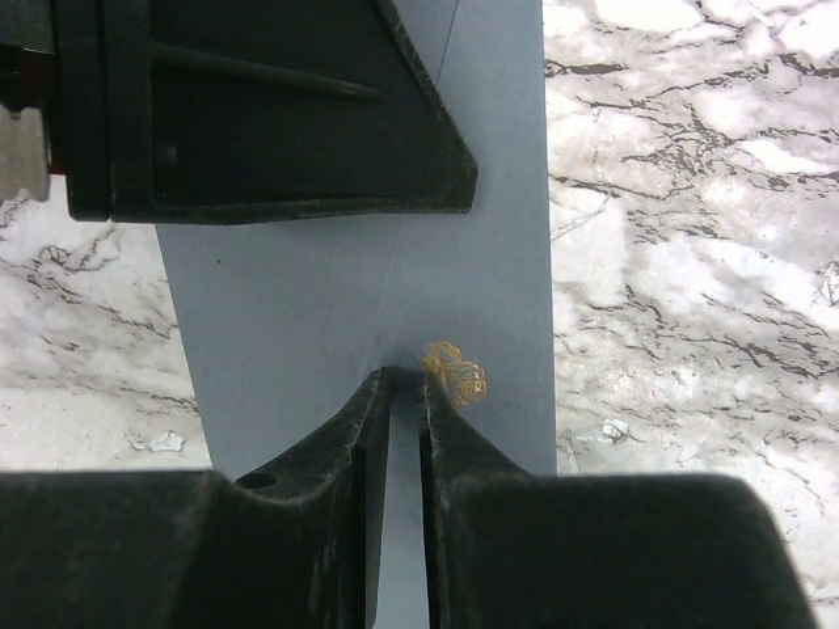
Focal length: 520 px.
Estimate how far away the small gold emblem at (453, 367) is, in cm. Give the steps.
Real span ≈ 2.2 cm
Edge pixels: (433, 343), (480, 400)
Span in the image = √((480 − 433)² + (400 − 343)²) = 74 px
Depth = focal length × real span / span in the image = 520 × 2.2 / 74 = 15.5 cm
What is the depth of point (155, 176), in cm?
7.7
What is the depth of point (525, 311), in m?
0.14
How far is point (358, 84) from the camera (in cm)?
9.9
